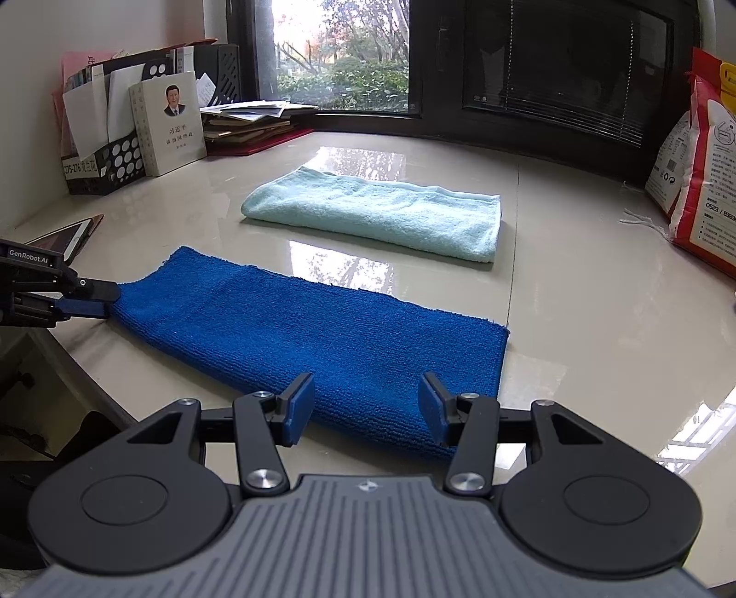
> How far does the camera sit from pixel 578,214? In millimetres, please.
Pixel 578,214 sits about 458 millimetres away.
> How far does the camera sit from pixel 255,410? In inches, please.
3.3 inches.
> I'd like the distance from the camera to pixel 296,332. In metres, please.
The camera is 0.245 metres from pixel 296,332.
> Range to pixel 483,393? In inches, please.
Estimated at 7.9 inches.
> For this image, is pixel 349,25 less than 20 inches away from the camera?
No.
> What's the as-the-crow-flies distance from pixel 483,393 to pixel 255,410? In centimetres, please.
About 15.7 centimetres.
